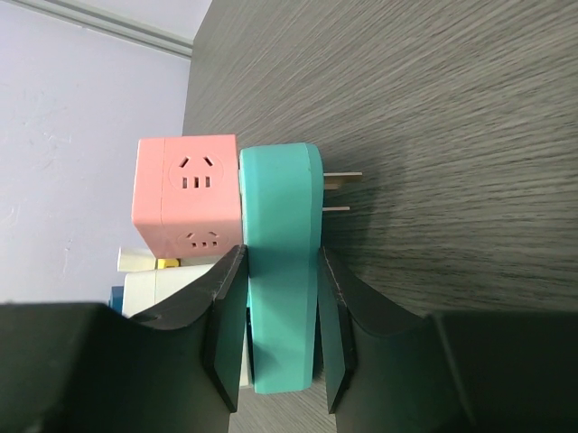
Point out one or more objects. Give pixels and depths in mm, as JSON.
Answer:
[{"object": "teal adapter", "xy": [281, 199], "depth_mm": 133}]

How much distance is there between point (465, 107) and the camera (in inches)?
5.23

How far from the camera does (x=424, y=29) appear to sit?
156mm

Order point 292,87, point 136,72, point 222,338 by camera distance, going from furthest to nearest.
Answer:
1. point 136,72
2. point 292,87
3. point 222,338

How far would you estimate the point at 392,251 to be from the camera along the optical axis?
15.8 centimetres

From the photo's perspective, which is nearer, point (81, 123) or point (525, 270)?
point (525, 270)

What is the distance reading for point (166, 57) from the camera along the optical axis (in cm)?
71.5

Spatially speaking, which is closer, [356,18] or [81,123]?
[356,18]

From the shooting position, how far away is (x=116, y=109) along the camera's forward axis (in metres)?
0.67

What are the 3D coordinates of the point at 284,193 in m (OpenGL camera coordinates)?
(-0.002, 0.008, -0.132)

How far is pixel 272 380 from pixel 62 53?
716 mm

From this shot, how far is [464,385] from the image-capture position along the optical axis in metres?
0.03

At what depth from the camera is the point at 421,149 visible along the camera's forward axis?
150mm

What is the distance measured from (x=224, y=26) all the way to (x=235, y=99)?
0.16 metres

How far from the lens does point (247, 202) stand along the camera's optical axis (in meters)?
0.13

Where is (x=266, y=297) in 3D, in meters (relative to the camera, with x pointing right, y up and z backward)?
(-0.010, -0.035, -0.153)

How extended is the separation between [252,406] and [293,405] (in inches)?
2.56

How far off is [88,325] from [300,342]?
138 mm
